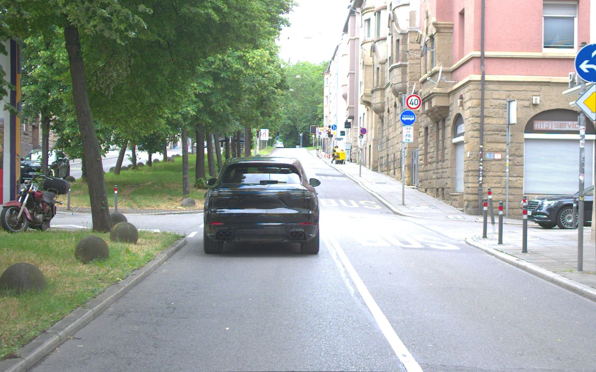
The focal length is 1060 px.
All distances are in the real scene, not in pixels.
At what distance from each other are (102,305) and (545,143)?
28.0 m

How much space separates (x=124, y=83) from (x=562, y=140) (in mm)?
20070

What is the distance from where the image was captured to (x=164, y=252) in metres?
17.2

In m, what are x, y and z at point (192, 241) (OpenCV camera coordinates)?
(-1.95, 1.11, 20.04)

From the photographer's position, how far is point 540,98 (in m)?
36.5

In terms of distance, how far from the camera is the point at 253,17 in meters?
23.2

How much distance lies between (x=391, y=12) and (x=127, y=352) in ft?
202

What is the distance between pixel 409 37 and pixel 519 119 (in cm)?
2077

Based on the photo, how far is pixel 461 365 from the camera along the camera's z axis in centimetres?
835

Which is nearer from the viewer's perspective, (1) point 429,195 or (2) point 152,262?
(2) point 152,262

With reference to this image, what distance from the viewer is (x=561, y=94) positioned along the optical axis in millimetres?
36464

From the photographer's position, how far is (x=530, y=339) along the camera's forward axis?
9.87m

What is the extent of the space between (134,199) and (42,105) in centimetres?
451

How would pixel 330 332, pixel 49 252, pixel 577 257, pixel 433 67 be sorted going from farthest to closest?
pixel 433 67
pixel 577 257
pixel 49 252
pixel 330 332

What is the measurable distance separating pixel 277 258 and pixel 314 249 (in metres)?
0.64

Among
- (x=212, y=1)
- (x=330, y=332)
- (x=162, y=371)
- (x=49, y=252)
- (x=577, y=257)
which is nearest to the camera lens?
(x=162, y=371)

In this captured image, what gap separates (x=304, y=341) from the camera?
9297 millimetres

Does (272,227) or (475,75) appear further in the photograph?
(475,75)

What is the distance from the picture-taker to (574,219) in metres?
29.5

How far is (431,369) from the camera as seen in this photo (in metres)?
8.12

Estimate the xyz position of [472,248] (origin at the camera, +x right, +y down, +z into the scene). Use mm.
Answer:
(3545, 1315, 21299)

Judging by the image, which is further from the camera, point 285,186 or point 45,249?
point 285,186

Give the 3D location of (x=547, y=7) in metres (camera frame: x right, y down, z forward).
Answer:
(8.63, -5.98, 36.56)
